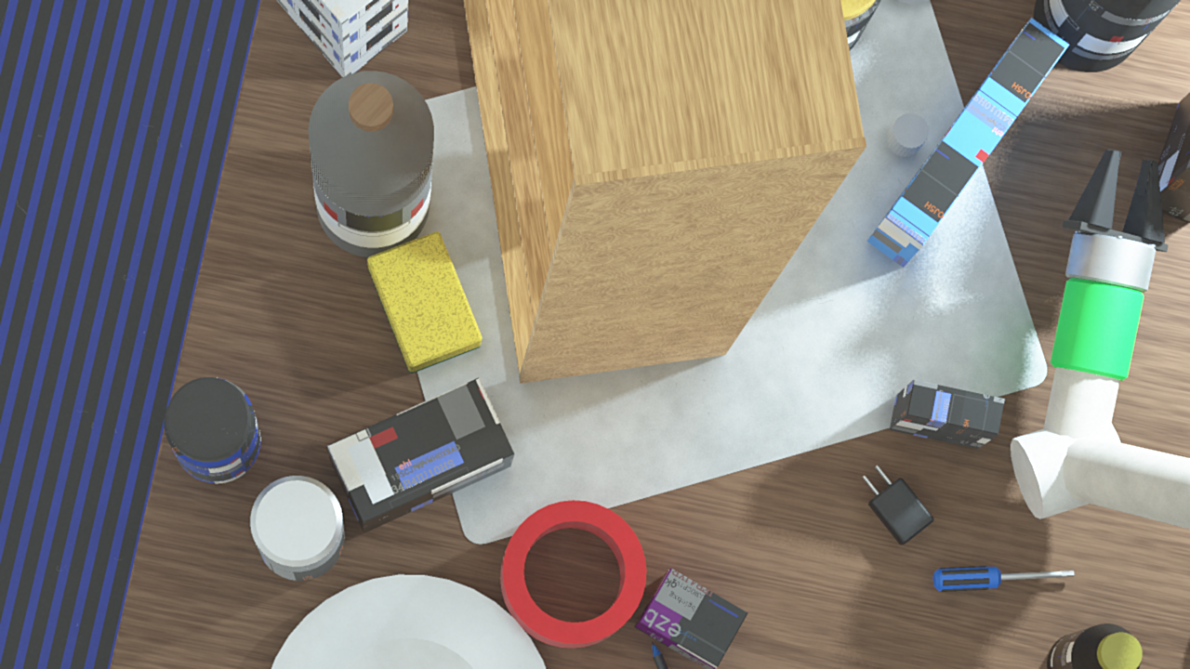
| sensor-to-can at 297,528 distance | 7.2 feet |
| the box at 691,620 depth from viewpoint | 7.4 feet |
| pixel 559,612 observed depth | 7.6 feet |
